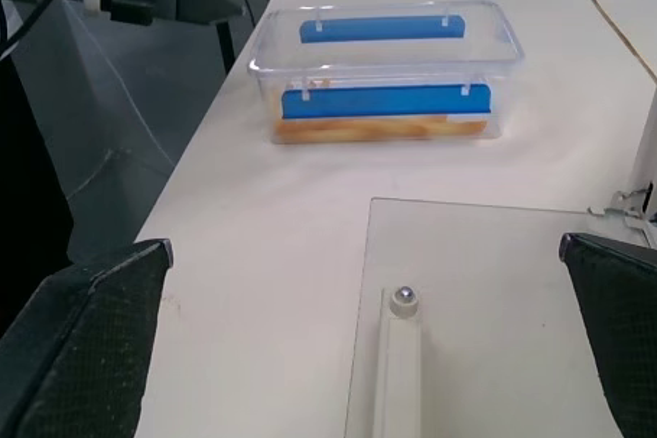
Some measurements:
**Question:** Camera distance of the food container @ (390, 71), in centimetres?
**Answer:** 39.3 cm

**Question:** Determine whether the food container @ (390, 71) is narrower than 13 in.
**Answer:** Yes

